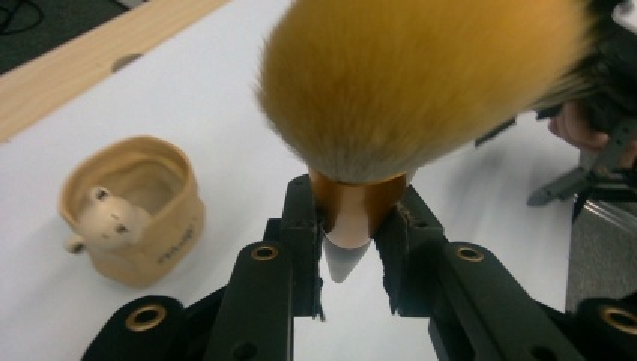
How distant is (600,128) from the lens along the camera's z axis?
0.844 ft

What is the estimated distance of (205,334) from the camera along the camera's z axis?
64 millimetres

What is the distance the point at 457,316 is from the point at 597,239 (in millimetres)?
1507

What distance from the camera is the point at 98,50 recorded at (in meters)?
0.39

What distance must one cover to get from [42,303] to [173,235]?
10.6cm

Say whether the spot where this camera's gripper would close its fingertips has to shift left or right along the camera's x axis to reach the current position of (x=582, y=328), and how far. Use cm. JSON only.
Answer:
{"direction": "right", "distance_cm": 3.8}

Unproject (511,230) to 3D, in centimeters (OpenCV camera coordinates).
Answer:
(19.9, 5.2, 33.4)

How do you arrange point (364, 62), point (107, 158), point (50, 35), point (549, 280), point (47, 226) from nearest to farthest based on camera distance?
1. point (364, 62)
2. point (107, 158)
3. point (47, 226)
4. point (549, 280)
5. point (50, 35)

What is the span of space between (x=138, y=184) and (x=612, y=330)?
0.875 feet

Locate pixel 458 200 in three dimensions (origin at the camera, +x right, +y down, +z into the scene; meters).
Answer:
(0.147, 0.021, 0.342)

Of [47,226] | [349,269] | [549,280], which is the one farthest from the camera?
[549,280]

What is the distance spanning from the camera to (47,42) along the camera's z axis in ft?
4.12

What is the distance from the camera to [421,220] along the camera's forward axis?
0.08 meters

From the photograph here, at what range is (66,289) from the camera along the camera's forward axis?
230 millimetres

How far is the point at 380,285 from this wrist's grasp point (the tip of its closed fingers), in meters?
0.19

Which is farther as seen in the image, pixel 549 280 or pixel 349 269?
pixel 549 280

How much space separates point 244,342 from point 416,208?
0.05m

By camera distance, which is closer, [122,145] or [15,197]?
[122,145]

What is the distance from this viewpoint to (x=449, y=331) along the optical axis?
0.07 meters

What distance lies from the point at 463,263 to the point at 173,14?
49.3cm

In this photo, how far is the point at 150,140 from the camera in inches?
8.72

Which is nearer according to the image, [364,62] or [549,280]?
[364,62]

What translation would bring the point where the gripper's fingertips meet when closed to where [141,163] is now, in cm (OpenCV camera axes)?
(-13.6, -2.0, 11.9)

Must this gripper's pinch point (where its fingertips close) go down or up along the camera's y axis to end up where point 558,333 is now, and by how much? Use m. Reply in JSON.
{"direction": "down", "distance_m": 0.017}

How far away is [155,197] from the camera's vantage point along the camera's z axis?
259 mm

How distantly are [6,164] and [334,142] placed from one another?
33.7 centimetres

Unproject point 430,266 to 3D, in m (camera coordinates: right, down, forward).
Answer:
(0.027, 0.021, 0.078)
